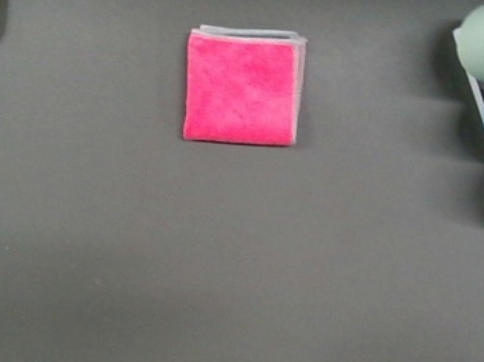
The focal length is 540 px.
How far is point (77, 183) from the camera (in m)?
0.609
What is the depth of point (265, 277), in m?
0.619
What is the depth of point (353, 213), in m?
0.607
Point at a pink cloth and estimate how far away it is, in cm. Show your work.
Location: (245, 77)
Opposite edges: (188, 83), (300, 90)
Size in the image = √((300 - 188)² + (90 - 83)²) = 112 px
Physical size ≈ 11.8 cm
Distance = focal length × physical size / size in the image = 540 × 11.8 / 112 = 56.9 cm
